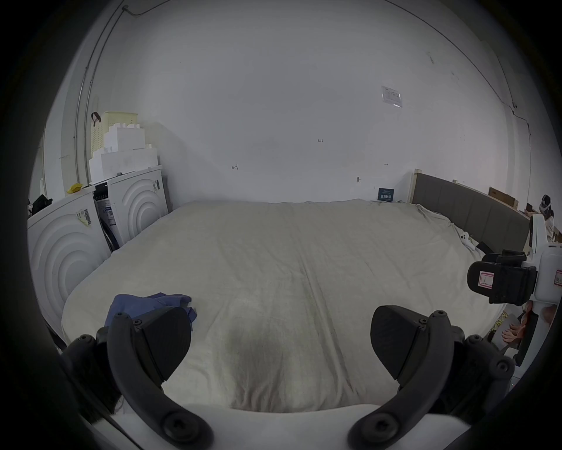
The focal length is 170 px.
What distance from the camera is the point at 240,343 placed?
0.928ft

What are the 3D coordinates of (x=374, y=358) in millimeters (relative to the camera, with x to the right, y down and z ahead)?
(192, 275, 235)

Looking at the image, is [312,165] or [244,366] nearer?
[244,366]

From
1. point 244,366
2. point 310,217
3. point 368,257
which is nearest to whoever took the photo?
point 244,366

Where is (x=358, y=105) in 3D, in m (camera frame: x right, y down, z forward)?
(0.613, -0.954, 1.001)

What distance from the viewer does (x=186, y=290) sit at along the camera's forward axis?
0.404 meters

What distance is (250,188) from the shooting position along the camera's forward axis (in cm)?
125.7

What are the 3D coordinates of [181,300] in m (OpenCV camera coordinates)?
(-0.248, 0.187, 0.339)

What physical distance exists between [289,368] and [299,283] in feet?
0.801

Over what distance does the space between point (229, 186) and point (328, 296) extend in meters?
1.110

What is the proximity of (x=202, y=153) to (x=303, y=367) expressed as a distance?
4.553 ft

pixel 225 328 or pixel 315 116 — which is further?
pixel 315 116

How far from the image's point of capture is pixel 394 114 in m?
1.008

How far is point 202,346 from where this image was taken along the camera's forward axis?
0.868 ft

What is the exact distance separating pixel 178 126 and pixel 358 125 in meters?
1.440

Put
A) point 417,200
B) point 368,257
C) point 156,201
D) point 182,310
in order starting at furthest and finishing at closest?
point 417,200
point 156,201
point 368,257
point 182,310

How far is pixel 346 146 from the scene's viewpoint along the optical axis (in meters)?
1.145

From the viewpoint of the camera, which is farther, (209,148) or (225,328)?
(209,148)

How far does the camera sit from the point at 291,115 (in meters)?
1.047

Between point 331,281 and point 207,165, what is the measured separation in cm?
120.2

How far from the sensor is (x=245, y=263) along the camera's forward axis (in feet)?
1.741

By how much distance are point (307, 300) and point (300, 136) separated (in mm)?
1114

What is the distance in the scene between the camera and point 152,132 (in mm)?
1002
